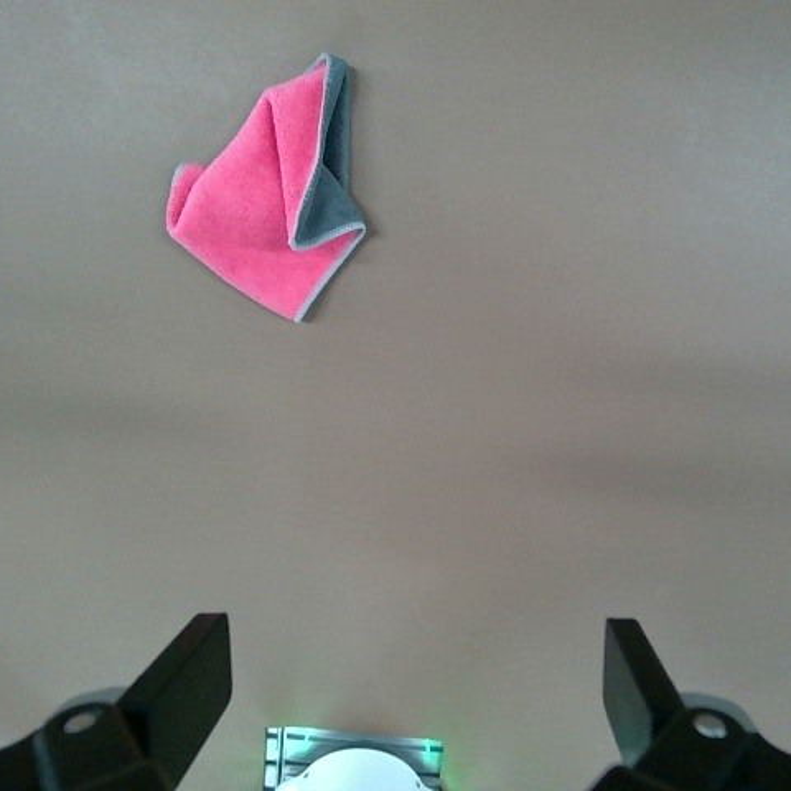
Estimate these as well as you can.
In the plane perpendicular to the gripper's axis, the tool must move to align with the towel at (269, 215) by fourteen centimetres left and seventeen centimetres up.
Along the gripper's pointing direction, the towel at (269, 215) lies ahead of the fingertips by thirty-seven centimetres.
